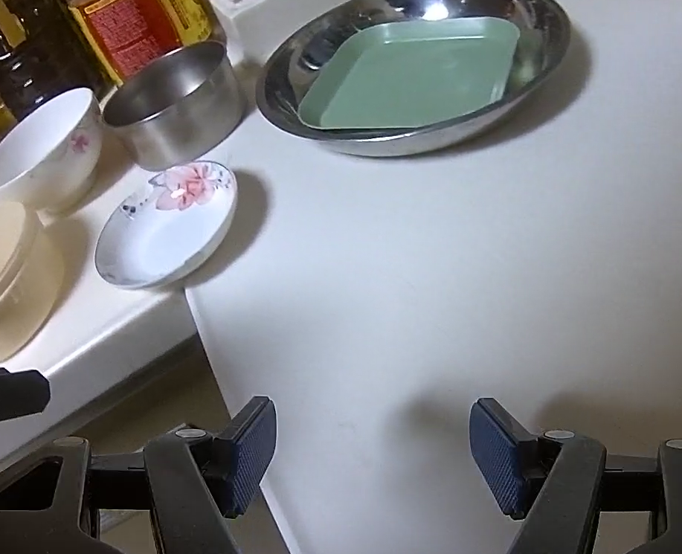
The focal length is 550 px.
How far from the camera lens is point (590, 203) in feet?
0.871

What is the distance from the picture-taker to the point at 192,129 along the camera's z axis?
1.271 feet

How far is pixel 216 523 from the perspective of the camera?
6.9 cm

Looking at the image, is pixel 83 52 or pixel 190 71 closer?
pixel 190 71

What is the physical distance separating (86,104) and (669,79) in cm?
44.8

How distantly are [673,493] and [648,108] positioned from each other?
0.299 metres

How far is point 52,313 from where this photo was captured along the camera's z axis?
13.87 inches

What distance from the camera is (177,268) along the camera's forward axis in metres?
0.312

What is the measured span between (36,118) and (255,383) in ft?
1.181

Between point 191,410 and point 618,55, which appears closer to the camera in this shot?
point 618,55

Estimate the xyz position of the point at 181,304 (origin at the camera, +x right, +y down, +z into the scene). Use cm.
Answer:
(-9.7, 1.7, 32.7)

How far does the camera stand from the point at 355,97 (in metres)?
0.376

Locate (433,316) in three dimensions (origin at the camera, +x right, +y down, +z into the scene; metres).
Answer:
(0.043, 0.018, 0.255)

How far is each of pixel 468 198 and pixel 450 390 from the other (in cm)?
11.2

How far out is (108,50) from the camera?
45.9 centimetres

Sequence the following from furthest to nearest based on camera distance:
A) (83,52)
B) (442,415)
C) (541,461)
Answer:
(83,52)
(442,415)
(541,461)

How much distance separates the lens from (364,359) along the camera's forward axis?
253mm

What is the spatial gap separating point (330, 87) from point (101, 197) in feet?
0.669

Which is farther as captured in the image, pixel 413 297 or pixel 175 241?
pixel 175 241

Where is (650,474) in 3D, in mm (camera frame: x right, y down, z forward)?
(52, 34, 79)

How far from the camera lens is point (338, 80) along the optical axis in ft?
1.295

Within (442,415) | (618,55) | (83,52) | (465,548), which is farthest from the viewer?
(83,52)
